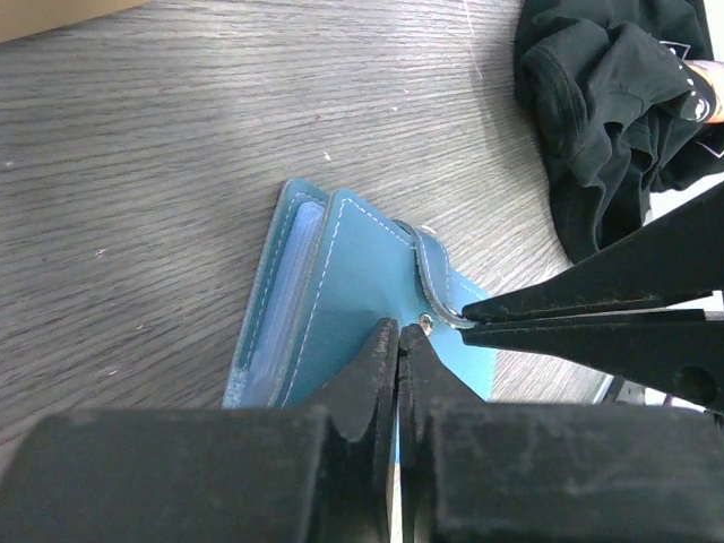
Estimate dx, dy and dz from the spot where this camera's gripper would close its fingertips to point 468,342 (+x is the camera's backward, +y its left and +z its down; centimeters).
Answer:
(-0.5, -2.4, 0.4)

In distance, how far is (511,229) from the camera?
0.266 metres

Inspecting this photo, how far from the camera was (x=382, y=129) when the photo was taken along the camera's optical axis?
7.35 inches

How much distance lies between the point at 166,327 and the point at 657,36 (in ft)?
1.706

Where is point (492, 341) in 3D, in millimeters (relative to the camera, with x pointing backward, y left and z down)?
(-145, -40, 21)

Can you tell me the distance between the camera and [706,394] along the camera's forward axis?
8.9cm

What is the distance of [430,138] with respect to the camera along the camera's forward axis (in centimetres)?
21.0

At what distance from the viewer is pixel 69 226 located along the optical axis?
0.109 meters

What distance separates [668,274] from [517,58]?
0.696ft

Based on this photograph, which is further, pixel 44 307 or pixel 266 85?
pixel 266 85

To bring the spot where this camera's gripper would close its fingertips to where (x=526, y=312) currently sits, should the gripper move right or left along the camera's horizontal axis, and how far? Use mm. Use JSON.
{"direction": "right", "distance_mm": 35}

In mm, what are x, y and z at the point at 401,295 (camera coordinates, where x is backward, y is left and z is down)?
(-155, -13, 8)

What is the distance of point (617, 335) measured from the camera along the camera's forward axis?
10.7cm

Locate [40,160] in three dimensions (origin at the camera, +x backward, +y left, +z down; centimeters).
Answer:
(-10.6, 6.6, -2.3)

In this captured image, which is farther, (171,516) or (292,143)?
(292,143)

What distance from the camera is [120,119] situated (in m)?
0.117

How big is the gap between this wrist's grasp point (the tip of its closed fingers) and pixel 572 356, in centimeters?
5.2

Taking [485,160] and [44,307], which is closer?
[44,307]

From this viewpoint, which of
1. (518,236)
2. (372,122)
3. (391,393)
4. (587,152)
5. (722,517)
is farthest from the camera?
(518,236)

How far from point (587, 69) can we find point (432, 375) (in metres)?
0.219

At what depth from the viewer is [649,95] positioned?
0.915ft

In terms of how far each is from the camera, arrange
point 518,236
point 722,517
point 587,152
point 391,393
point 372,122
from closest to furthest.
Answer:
point 722,517, point 391,393, point 372,122, point 587,152, point 518,236

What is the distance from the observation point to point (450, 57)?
0.734 feet

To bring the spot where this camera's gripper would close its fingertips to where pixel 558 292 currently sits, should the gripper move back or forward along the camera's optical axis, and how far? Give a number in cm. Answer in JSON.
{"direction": "back", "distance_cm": 2.7}

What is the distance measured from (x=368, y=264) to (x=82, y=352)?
0.242 feet

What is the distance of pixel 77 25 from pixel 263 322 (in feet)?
0.266

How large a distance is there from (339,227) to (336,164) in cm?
3.9
